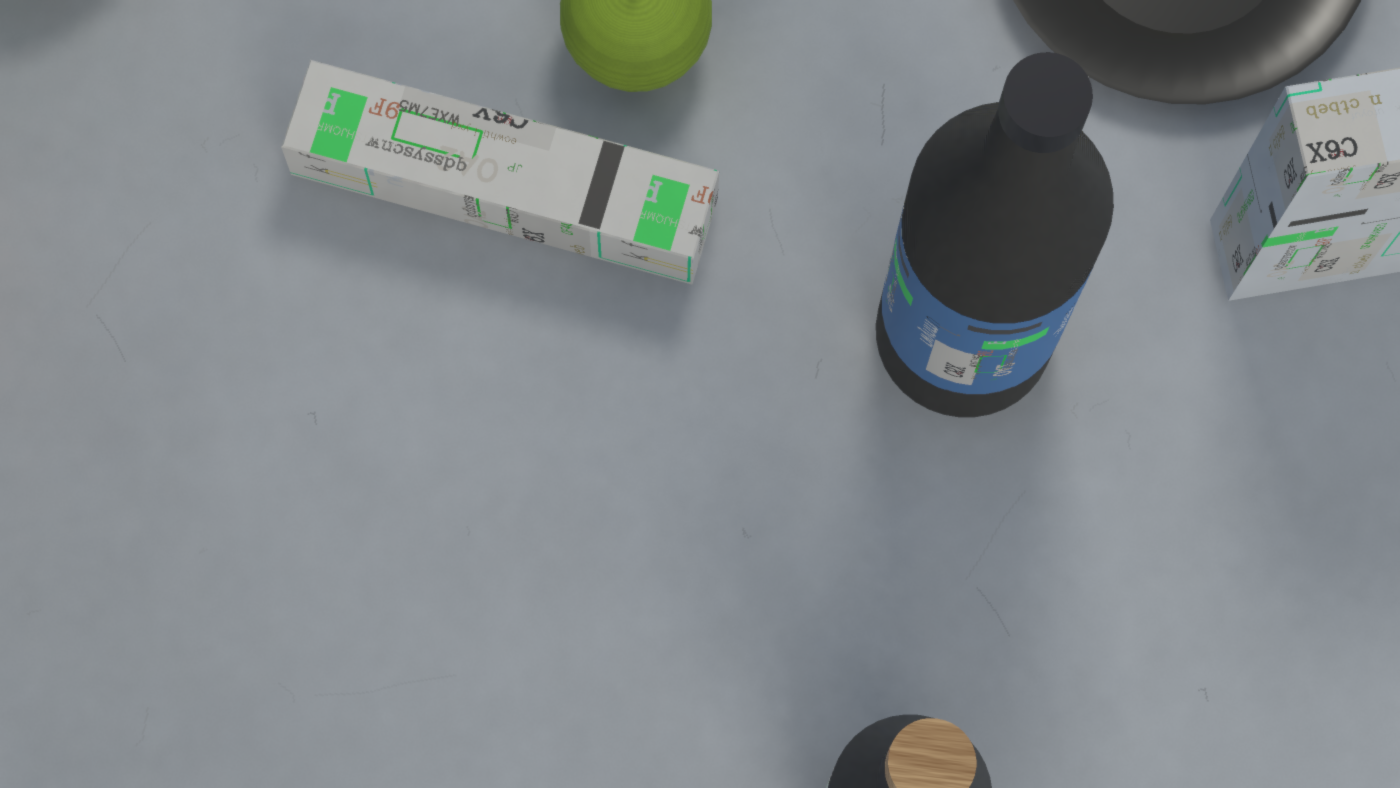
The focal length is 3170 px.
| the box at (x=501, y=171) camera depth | 1.3 metres. |
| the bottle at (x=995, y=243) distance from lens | 1.1 metres. |
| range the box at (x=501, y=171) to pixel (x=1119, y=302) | 0.3 metres. |
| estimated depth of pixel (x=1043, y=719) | 1.3 metres. |
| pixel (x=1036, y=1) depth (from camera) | 1.4 metres. |
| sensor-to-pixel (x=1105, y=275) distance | 1.4 metres. |
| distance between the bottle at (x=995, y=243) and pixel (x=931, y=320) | 0.1 metres. |
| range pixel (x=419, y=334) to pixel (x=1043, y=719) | 0.3 metres. |
